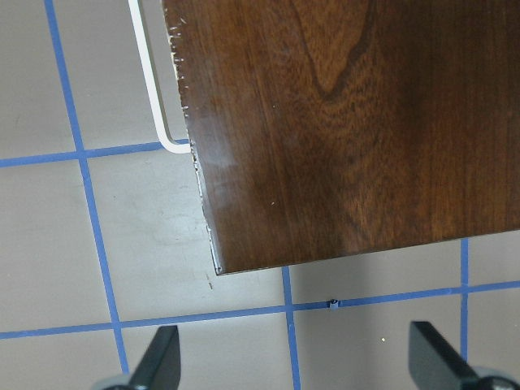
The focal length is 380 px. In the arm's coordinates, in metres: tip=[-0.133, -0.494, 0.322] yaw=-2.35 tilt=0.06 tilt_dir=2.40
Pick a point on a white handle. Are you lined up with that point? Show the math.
White handle: at (171, 145)
Where the gripper would land: (279, 248)
Gap right in the image ≈ -0.087 m
Gap up in the image ≈ 0.075 m
Image right, in the arm's axes = (cos(yaw), sin(yaw)) = (cos(-2.35), sin(-2.35)) = (-0.703, -0.711)
Image up, in the arm's axes = (-sin(yaw), cos(yaw)) = (0.711, -0.703)
Move = gap right × image right + gap up × image up = -0.087 × (-0.703, -0.711) + 0.075 × (0.711, -0.703) = (0.114, 0.009) m
Target = tip + move = (-0.133, -0.494) + (0.114, 0.009) = (-0.019, -0.485) m
Distance to move = √(0.114² + 0.009²) = 0.114 m
Lined up (within 0.02 m)? 0.114 ≥ 0.02, so no
